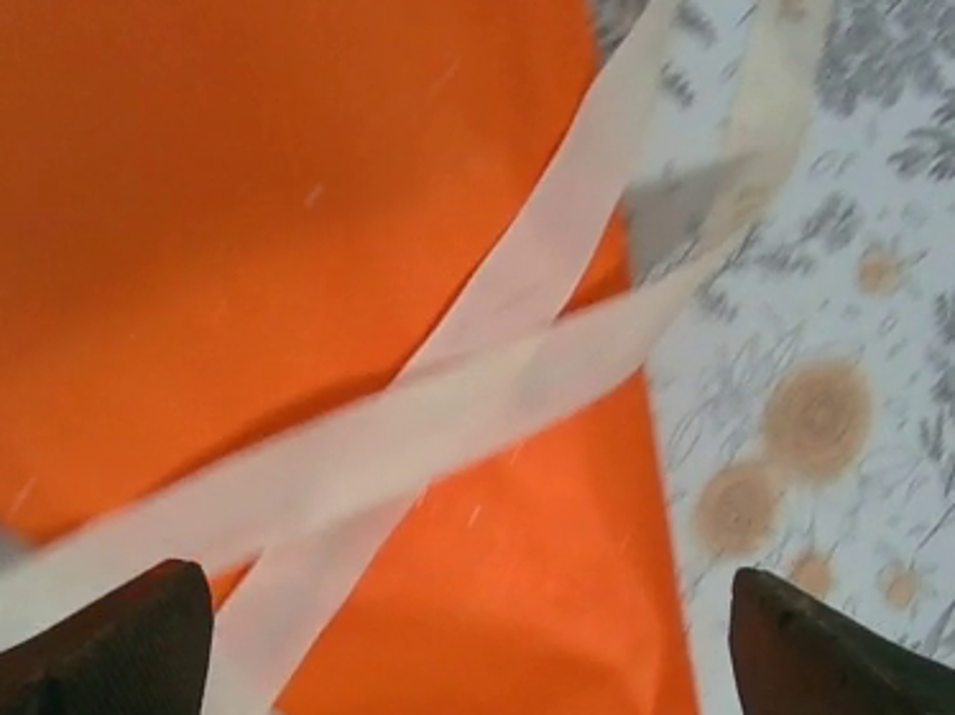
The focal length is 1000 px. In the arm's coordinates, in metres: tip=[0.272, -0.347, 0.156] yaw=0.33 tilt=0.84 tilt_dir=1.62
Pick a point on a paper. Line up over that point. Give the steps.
Paper: pixel (162, 151)
Where the gripper would land: (343, 503)
Offset right in the image ≈ -0.043 m
Offset up in the image ≈ 0.084 m
Image right, in the arm's axes = (cos(yaw), sin(yaw)) = (cos(0.33), sin(0.33)) = (0.946, 0.324)
Image up, in the arm's axes = (-sin(yaw), cos(yaw)) = (-0.324, 0.946)
Move = offset right × image right + offset up × image up = -0.043 × (0.946, 0.324) + 0.084 × (-0.324, 0.946) = (-0.068, 0.066) m
Target = tip + move = (0.272, -0.347) + (-0.068, 0.066) = (0.204, -0.281) m
Distance to move = √((-0.068)² + 0.066²) = 0.095 m
Already lined up (within 0.02 m)? 0.095 ≥ 0.02, so no
